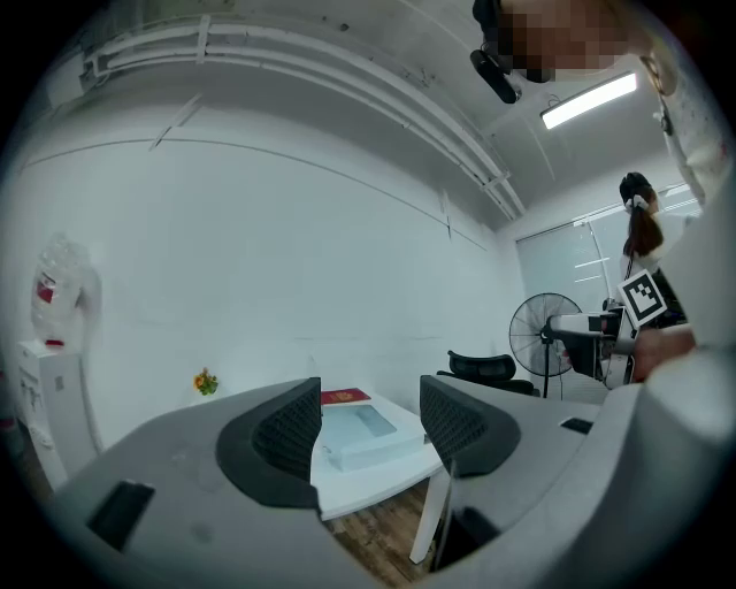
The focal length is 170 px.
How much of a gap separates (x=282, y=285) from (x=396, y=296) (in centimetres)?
65.7

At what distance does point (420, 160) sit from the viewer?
1.597 meters

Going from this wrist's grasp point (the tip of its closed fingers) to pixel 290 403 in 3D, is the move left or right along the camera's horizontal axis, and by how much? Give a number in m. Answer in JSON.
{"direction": "left", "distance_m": 0.041}

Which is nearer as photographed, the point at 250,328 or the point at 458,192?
the point at 250,328

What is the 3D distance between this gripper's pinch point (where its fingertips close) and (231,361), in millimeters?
781

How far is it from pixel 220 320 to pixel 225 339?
84 mm

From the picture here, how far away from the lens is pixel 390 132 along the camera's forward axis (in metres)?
1.441

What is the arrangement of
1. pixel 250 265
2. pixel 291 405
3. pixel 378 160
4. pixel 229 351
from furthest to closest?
pixel 378 160
pixel 250 265
pixel 229 351
pixel 291 405

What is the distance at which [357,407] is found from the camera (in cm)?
60.8

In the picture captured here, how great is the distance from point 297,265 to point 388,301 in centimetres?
55.2

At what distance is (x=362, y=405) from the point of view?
24.92 inches

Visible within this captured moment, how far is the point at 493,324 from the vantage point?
69.79 inches

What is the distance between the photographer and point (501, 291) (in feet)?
6.777

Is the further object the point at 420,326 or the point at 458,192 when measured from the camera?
the point at 458,192

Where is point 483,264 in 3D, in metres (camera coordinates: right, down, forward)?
(1.355, -0.349, 1.852)

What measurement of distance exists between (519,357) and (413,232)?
1638 millimetres

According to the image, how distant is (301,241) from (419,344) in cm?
94.7

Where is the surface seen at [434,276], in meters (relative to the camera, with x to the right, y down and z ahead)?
(0.497, -0.128, 1.305)

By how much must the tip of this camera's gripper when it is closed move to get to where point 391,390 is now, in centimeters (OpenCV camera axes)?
(11.7, 52.3, 83.1)

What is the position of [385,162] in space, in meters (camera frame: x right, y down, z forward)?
(0.132, -1.120, 1.281)

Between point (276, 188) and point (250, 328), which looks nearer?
point (250, 328)

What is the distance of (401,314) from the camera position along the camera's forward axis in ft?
3.526

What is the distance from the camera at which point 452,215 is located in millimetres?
1660

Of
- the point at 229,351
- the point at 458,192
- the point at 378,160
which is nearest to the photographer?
the point at 229,351

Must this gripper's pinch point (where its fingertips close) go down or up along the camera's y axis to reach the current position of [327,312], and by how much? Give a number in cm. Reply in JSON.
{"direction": "down", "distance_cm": 4.2}

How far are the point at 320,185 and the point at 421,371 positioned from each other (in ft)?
4.404

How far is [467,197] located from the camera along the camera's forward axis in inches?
80.05
